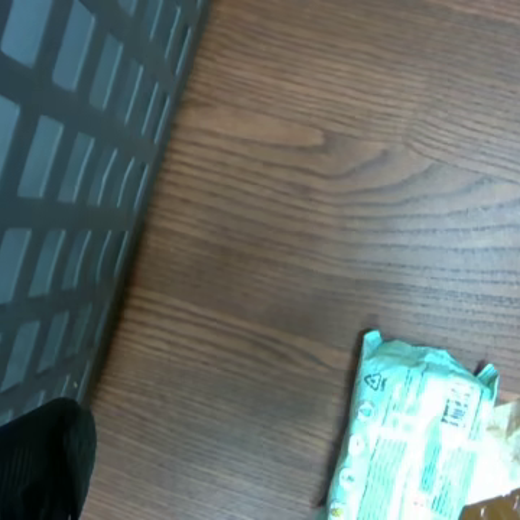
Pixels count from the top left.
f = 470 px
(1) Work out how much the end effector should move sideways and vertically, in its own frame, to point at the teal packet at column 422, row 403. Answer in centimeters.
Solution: right: 6.2 cm / down: 11.1 cm
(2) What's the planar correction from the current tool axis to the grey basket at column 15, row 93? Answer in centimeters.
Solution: left: 8.3 cm / up: 5.7 cm
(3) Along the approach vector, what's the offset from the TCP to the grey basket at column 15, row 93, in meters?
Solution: approximately 0.068 m
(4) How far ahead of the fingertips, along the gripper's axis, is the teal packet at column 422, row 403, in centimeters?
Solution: approximately 12.6 cm
